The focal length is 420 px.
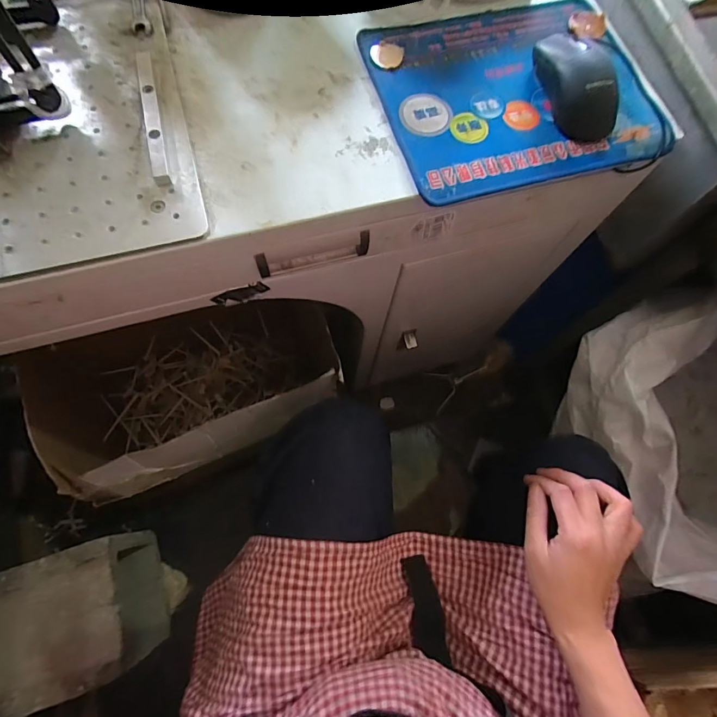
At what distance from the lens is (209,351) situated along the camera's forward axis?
0.847 m

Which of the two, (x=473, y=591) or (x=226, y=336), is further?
(x=226, y=336)

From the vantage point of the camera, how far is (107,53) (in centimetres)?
38.4

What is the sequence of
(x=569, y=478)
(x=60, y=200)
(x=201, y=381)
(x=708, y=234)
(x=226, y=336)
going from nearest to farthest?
(x=60, y=200), (x=569, y=478), (x=708, y=234), (x=201, y=381), (x=226, y=336)

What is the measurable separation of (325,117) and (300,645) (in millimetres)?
500

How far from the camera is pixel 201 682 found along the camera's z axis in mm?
453

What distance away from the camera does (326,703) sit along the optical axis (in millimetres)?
360

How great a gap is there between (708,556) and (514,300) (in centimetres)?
44.8

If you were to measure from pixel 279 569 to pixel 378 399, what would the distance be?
65.7cm

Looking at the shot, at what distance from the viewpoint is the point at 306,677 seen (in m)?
0.401

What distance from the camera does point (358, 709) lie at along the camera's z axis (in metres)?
0.353

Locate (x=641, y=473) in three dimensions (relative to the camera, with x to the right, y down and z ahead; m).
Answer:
(0.377, 0.153, 0.561)

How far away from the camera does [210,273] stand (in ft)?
1.282

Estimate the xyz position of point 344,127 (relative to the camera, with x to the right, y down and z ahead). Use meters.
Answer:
(-0.013, -0.212, 0.386)

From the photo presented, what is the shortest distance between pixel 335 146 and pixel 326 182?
4.0cm

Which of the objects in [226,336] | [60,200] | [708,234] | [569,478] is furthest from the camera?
[226,336]

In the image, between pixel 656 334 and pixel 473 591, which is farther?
pixel 656 334

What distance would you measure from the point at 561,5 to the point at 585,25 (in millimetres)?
35

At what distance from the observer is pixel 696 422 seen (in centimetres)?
73.5

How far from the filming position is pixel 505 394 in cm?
107.5

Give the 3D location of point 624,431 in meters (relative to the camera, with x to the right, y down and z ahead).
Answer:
(0.364, 0.099, 0.576)

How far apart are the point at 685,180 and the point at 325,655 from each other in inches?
24.80

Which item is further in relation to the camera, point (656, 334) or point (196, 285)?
point (656, 334)
